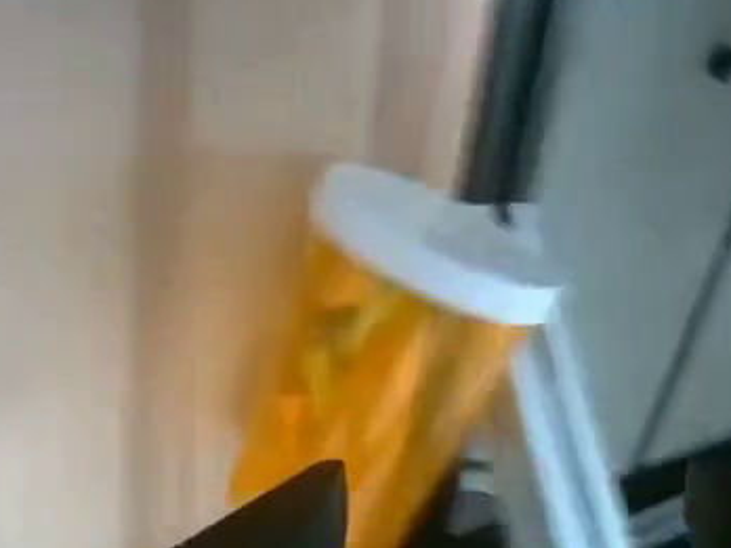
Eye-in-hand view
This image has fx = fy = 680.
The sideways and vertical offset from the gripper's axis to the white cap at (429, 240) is 0.02 m to the left and 0.04 m up.
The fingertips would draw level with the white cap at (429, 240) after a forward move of 0.03 m.
